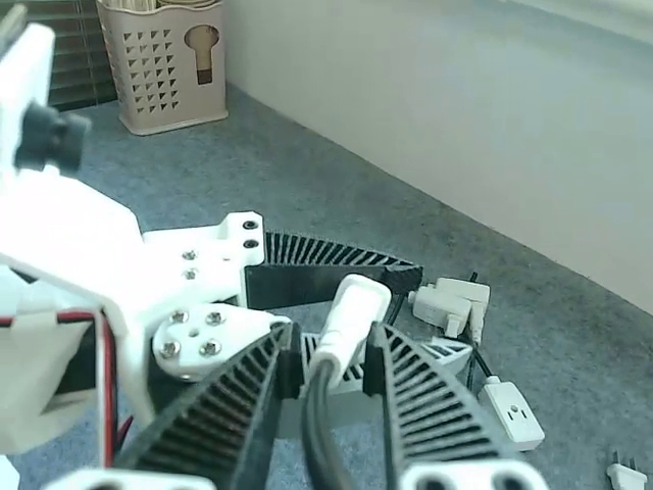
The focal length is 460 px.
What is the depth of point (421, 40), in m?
0.542
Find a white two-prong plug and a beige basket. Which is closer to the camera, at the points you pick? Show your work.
White two-prong plug: at (347, 306), depth ≈ 14.2 cm
Beige basket: at (168, 61), depth ≈ 61.8 cm
Depths: 14.2 < 61.8
Closer: white two-prong plug
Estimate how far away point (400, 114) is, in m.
0.604
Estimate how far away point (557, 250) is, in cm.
53.0
